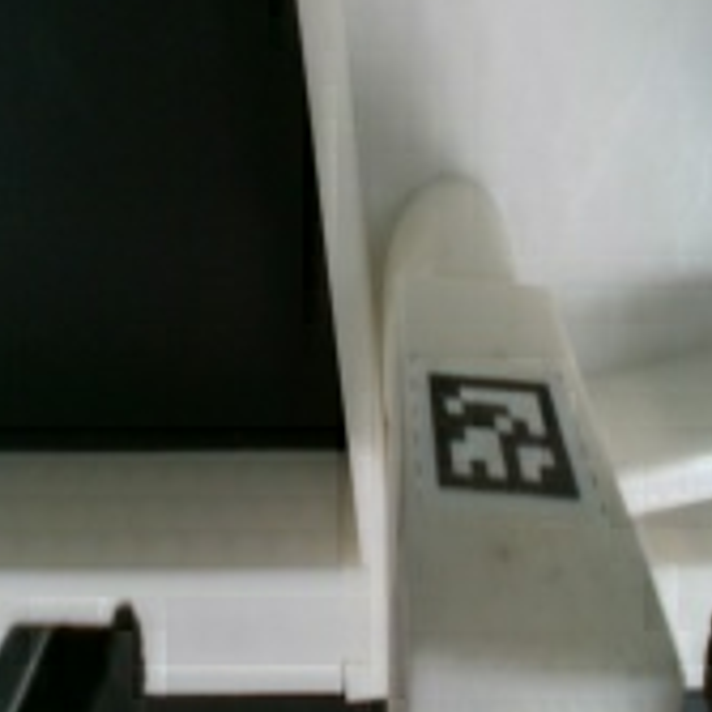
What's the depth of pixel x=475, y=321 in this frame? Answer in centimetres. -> 12.1 cm
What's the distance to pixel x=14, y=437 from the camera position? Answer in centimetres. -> 18.6 cm
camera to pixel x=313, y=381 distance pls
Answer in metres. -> 0.178 m
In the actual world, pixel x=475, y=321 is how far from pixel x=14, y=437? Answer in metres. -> 0.132 m
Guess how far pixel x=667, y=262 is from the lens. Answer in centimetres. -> 16.4 cm
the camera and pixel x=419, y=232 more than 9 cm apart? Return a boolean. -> true
